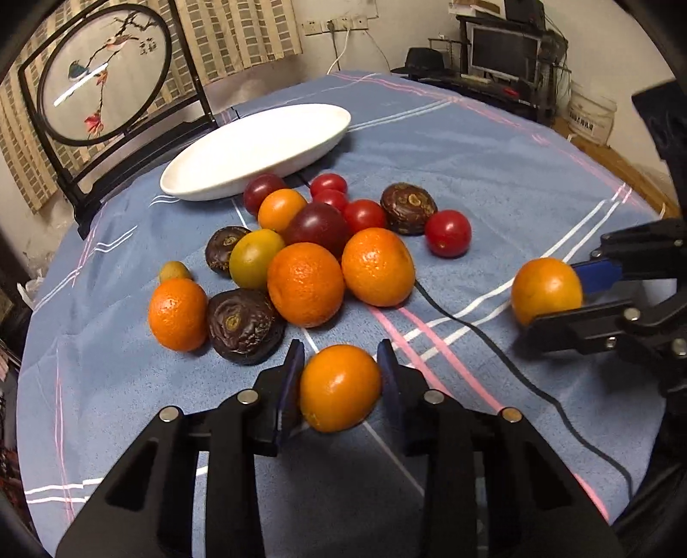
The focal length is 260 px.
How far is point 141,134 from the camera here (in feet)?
2.45

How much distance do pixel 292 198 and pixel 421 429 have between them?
16.0cm

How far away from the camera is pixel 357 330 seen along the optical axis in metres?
0.14

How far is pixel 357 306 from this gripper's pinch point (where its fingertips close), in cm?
2.9

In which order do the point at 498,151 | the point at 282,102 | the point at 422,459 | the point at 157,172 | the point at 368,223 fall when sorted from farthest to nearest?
the point at 282,102 → the point at 157,172 → the point at 498,151 → the point at 368,223 → the point at 422,459

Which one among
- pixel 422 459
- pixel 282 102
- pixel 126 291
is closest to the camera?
pixel 422 459

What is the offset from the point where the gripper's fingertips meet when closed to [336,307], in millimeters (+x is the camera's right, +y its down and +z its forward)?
(-1, -22, 1)

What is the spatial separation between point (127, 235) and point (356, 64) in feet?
4.22

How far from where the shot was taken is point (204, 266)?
0.19m

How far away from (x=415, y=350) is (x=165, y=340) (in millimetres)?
137

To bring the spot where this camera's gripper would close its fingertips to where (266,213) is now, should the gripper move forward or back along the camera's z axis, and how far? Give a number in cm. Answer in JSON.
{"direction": "forward", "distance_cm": 4.3}

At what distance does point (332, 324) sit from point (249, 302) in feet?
0.15

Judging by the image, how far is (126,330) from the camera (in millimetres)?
163

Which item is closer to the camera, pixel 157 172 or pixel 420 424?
pixel 420 424

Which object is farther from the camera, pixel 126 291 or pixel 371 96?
pixel 371 96

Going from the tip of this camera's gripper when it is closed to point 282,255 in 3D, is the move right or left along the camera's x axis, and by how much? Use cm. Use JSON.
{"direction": "left", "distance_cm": 2.8}

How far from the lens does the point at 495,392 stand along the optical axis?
3.97 inches

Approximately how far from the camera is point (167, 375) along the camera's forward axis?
5.37 inches

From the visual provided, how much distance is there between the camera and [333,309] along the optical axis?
0.13 metres

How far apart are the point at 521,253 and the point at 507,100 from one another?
100.5cm

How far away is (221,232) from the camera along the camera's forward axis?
0.18 m

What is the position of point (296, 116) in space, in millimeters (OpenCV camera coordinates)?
(-67, -256, 345)

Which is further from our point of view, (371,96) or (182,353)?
(371,96)

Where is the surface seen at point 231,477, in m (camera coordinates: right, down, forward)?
(-0.025, 0.045, 0.045)

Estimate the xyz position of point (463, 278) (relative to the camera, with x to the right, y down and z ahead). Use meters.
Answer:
(0.076, -0.002, 0.147)

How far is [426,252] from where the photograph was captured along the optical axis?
16.5cm

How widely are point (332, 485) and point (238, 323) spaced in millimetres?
94
